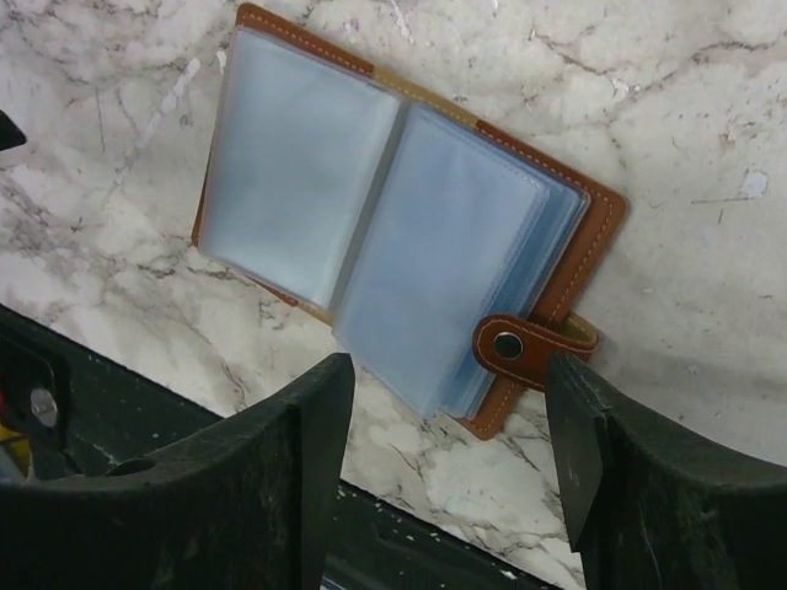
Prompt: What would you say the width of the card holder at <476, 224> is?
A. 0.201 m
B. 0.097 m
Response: B

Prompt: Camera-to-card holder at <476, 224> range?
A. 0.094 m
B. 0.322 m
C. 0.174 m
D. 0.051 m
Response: C

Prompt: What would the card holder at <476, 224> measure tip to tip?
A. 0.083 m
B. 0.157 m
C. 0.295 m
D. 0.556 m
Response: B

